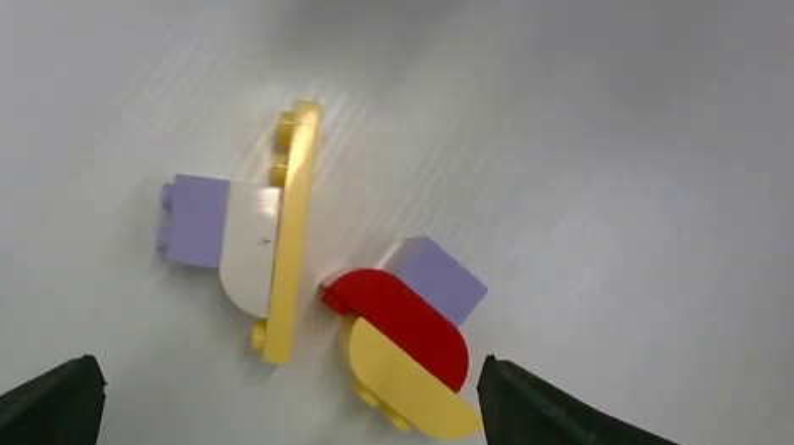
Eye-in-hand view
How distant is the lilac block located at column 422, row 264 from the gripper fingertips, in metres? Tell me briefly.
The fingertips are 0.110 m from the lilac block located at column 422, row 264.
